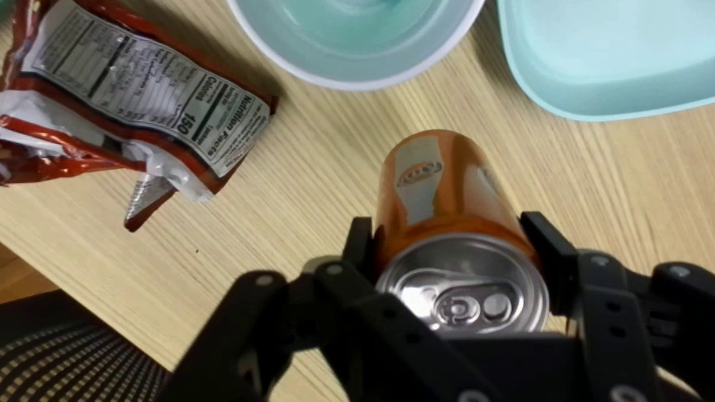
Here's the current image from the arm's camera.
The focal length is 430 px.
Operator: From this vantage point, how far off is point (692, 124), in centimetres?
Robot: 28.5 centimeters
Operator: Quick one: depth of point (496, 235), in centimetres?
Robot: 12.7 centimeters
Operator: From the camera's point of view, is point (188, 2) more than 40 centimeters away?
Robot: no
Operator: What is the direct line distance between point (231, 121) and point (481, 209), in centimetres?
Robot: 15.9 centimeters
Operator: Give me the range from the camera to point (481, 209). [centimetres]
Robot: 13.6 centimeters
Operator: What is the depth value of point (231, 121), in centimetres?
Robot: 24.1 centimeters
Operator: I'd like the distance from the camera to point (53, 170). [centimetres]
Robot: 23.1 centimeters
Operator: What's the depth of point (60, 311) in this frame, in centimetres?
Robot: 59.0 centimeters
